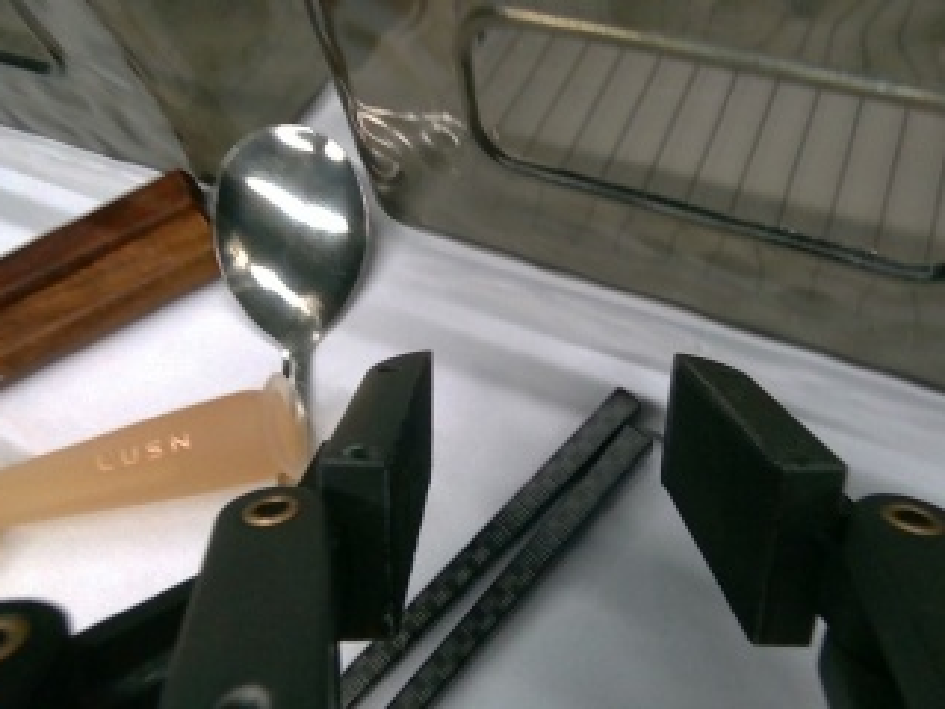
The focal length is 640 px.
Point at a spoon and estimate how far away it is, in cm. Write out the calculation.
Pixel: (290, 246)
Edge pixels: (217, 258), (364, 258)
Size in pixels = 364 − 217 = 147 px
Actual size ≈ 3.4 cm
Distance = focal length × actual size ÷ size in pixels = 640 × 3.4 ÷ 147 = 14.8 cm
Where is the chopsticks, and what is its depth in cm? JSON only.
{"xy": [530, 553], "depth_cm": 11.5}
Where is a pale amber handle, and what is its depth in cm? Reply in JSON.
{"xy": [113, 474], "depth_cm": 12.0}
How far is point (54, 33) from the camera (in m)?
0.140
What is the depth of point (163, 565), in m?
0.126
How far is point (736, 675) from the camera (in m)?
0.107
